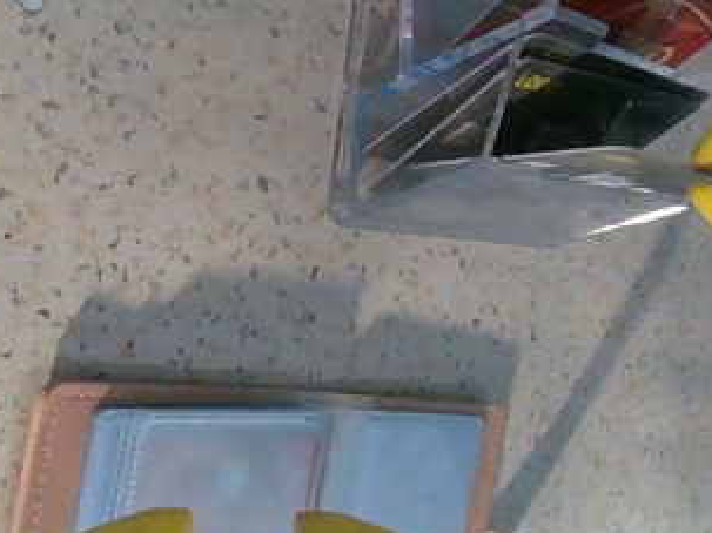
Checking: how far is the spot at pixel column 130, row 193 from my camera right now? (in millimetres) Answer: 195 mm
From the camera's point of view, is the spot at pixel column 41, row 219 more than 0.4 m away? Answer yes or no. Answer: no
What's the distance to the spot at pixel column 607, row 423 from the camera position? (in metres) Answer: 0.355 m
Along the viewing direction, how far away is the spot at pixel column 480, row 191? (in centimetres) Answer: 22.9 cm
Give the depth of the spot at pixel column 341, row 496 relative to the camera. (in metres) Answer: 0.242 m
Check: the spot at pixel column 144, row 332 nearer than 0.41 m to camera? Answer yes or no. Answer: yes
